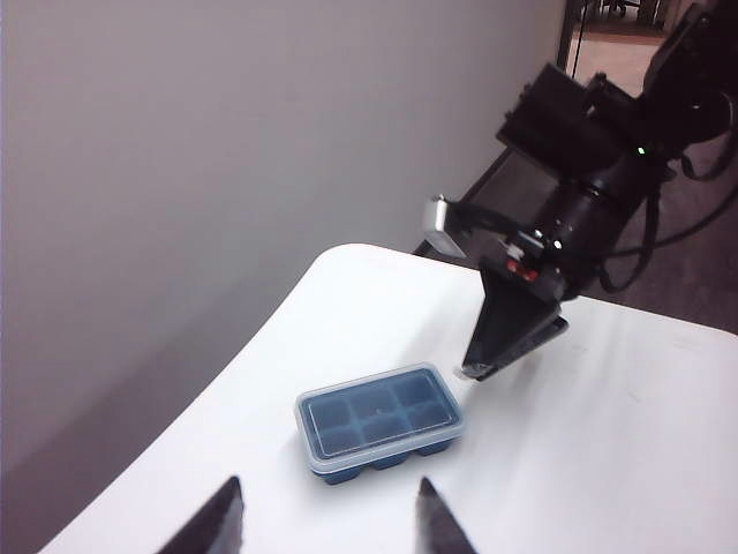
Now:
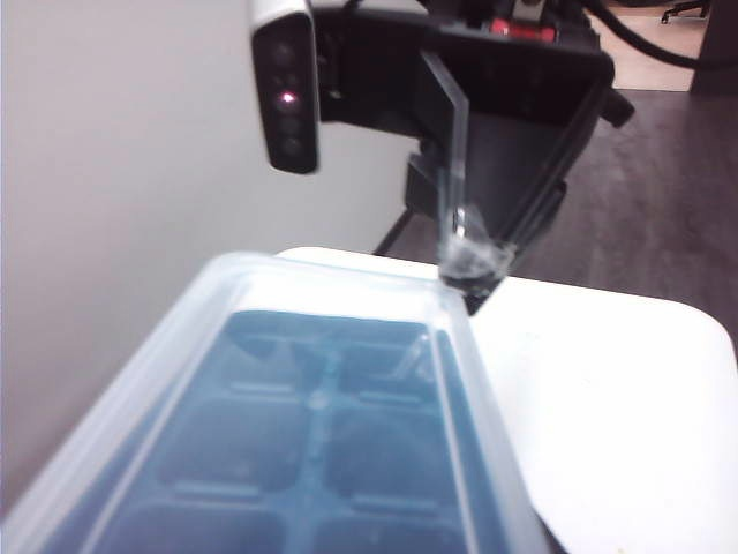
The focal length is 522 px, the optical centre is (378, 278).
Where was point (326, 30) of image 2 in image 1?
moved
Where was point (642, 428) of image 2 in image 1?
[690, 451]
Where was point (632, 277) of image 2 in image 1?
[666, 311]
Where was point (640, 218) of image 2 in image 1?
[679, 252]
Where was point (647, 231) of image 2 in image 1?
[685, 266]
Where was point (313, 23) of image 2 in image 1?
moved
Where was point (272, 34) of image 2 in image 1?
moved
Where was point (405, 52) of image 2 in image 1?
moved
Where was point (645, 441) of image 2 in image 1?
[692, 463]
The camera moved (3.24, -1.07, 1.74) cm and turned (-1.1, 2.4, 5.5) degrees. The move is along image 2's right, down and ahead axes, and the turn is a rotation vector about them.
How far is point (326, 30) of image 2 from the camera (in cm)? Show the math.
Same point in image 1: it moved, so can't triangulate
Depth by eye ~ 19.6 cm
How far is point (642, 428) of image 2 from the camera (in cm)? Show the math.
Same point in image 1: (690, 451)
Lens distortion: small
With the camera's turn undone = (690, 451) rotated by (1.1, -2.4, -5.5) degrees = (674, 407)
Parallax in x = 674 - 642 = 32 px
Pixels from centre = 674 - 378 = 296 px
Depth = (focal length * move right - pixels from centre * move ahead) / parallax = (522 * 3.24 - 296 * 1.74) / 32 = (1691.28 - 515.04) / 32 = 1176.24 / 32 = 36.8 cm
